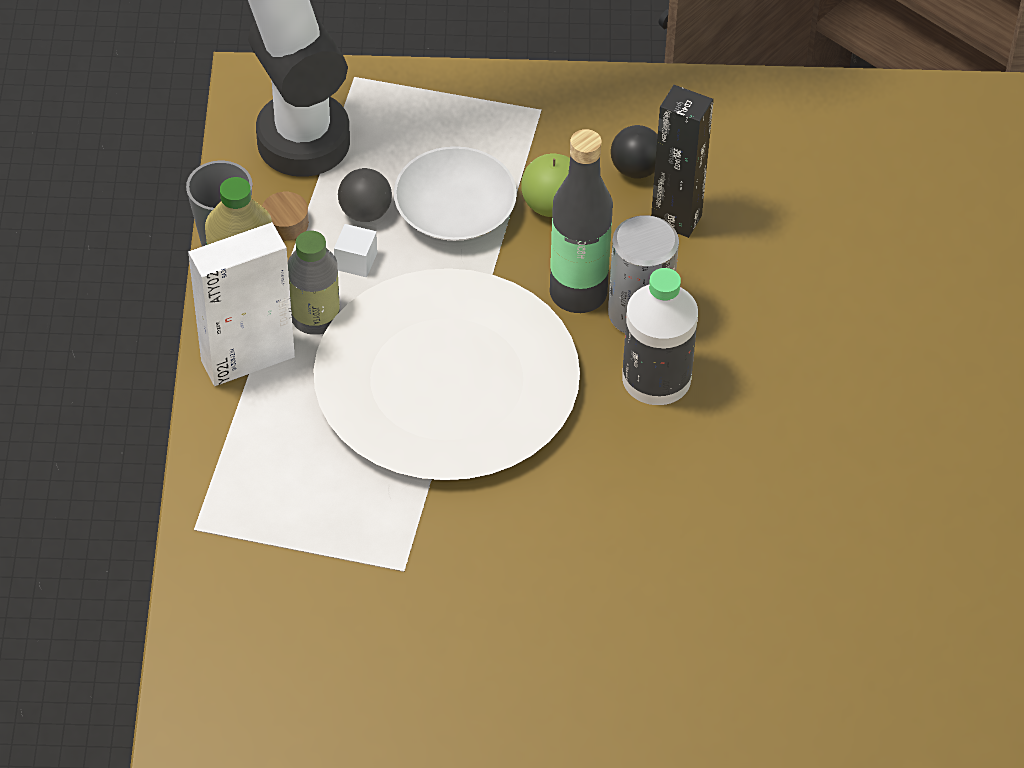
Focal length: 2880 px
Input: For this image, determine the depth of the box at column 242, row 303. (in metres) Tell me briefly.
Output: 2.8 m, roughly.
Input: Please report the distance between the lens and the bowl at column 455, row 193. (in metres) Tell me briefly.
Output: It's 3.1 m away.
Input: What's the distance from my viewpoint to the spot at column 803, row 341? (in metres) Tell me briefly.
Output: It's 2.9 m away.
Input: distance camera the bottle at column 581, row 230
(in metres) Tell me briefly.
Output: About 2.9 m.
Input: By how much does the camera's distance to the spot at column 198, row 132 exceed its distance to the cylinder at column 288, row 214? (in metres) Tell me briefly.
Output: Estimated 1.3 m.
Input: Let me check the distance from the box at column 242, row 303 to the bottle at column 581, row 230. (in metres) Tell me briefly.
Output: About 0.3 m.
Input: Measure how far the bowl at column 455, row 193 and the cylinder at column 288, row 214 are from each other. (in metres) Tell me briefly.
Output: It comes to 0.2 m.
